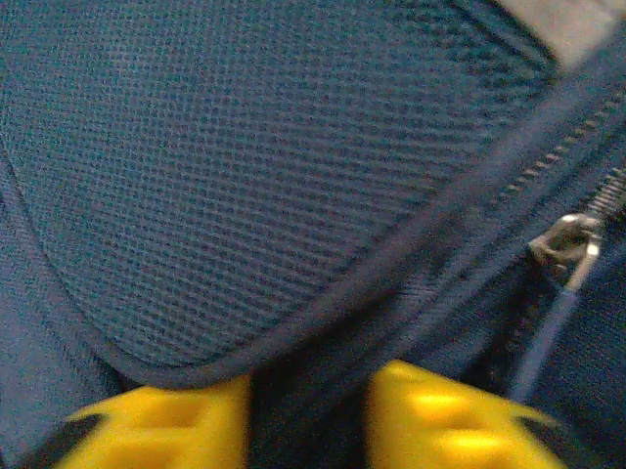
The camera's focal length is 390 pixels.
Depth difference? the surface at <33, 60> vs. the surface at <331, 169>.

about 1.4 inches

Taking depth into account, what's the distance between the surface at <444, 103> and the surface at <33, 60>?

about 4.4 inches

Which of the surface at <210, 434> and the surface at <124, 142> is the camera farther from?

the surface at <124, 142>

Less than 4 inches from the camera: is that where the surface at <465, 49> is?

yes

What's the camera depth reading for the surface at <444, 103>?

about 2.5 inches

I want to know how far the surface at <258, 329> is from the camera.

about 2.8 inches

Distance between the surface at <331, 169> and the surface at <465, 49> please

about 1.2 inches

